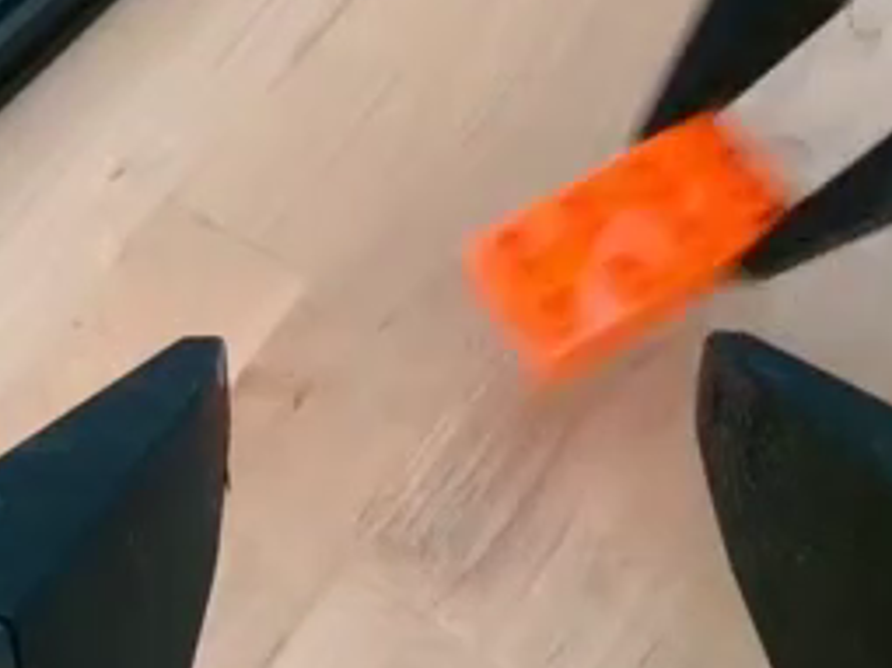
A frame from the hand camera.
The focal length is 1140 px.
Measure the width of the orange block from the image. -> 3.3 centimetres
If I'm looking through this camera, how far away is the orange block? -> 23.4 centimetres
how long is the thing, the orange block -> 6.4 centimetres
